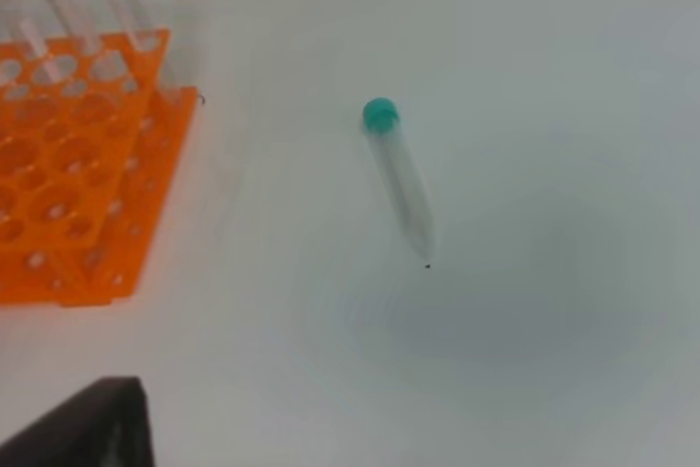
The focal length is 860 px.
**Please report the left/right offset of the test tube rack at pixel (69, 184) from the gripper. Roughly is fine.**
21 cm to the left

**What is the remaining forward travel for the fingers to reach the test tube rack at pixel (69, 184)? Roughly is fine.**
34 cm

